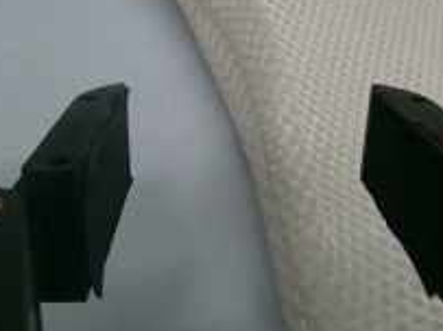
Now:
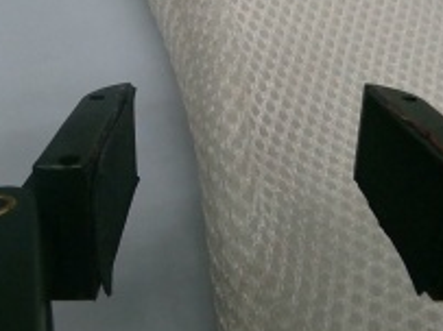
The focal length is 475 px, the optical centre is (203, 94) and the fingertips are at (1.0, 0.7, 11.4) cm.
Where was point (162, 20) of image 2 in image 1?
[216, 63]
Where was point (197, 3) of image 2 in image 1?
[252, 46]
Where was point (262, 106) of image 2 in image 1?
[310, 138]
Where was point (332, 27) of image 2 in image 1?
[363, 74]
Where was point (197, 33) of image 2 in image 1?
[253, 71]
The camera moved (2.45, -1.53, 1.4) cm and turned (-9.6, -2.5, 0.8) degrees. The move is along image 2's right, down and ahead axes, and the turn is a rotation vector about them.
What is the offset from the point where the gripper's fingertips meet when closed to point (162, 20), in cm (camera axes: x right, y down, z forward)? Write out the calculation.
Match in image 1: (216, 63)
Lens distortion: small
Without the rotation = (216, 63) rotated by (9.6, 2.5, -0.8) degrees = (236, -19)
Shift in x = 236 − 162 = 74 px
Pixels from centre = 236 − 203 = 33 px
Depth = (focal length × move right − pixels from centre × move ahead) / shift = (475 × 2.45 − 33 × 1.4) / 74 = (1163.75 − 46.2) / 74 = 1117.55 / 74 = 15.1 cm
Right of the camera = (x − centre x) × depth / focal length = (162 − 203) × 15.1 / 475 = -1.3 cm
Down from the camera = (y − centre y) × depth / focal length = (20 − 94) × 15.1 / 475 = -2.4 cm
From the fingertips = (right, down, depth) − fingertips = (-1.3, -2.4, 15.1) − (1.0, 0.7, 11.4) = (-2.3, -3.1, 3.7) cm
Between the fingers? no
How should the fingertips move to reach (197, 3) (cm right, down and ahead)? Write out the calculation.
Match in image 1: (252, 46)
Lens distortion: small
Without the rotation = (252, 46) rotated by (9.6, 2.5, -0.8) degrees = (274, -38)
Shift in x = 274 − 197 = 77 px
Pixels from centre = 274 − 203 = 71 px
Depth = (focal length × move right − pixels from centre × move ahead) / shift = (475 × 2.45 − 71 × 1.4) / 77 = (1163.75 − 99.4) / 77 = 1064.35 / 77 = 13.8 cm
Right of the camera = (x − centre x) × depth / focal length = (197 − 203) × 13.8 / 475 = -0.2 cm
Down from the camera = (y − centre y) × depth / focal length = (3 − 94) × 13.8 / 475 = -2.6 cm
From the fingertips = (right, down, depth) − fingertips = (-0.2, -2.6, 13.8) − (1.0, 0.7, 11.4) = (-1.2, -3.3, 2.4) cm
Between the fingers? no
